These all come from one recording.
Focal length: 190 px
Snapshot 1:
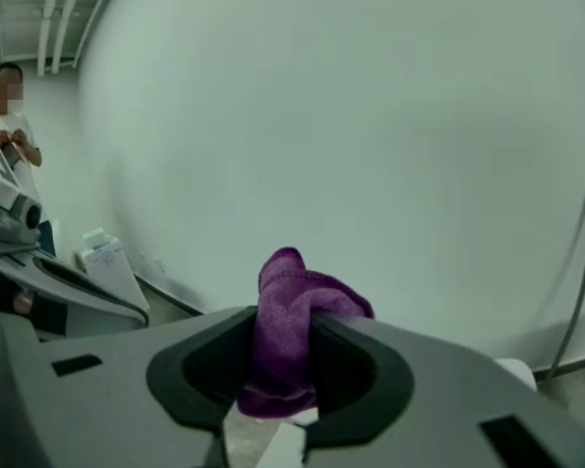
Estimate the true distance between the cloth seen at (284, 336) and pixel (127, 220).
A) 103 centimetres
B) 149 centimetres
B
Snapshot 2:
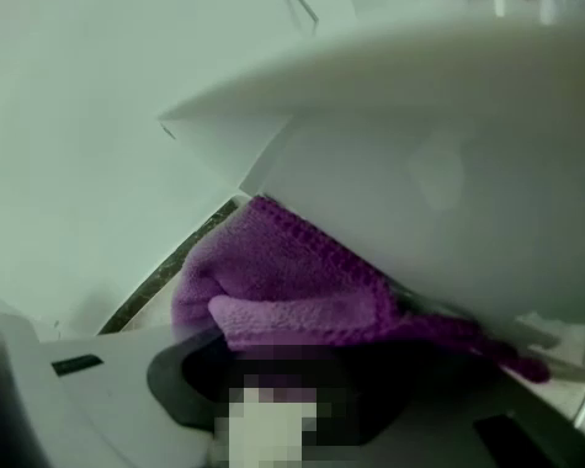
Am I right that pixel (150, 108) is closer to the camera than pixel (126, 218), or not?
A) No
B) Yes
B
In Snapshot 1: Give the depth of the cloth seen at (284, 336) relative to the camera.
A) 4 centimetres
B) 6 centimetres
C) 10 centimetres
C
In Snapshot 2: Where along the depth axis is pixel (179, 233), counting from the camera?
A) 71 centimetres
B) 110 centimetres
A
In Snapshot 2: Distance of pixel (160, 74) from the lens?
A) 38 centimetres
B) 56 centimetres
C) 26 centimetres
A
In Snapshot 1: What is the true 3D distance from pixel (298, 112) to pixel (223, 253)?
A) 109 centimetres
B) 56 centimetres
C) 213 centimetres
B
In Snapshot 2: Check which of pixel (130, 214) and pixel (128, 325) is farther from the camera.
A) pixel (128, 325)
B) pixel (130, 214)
A
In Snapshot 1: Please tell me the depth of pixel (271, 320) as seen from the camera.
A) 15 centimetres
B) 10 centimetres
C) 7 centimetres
B
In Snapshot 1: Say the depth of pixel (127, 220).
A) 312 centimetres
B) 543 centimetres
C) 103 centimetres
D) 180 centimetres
C
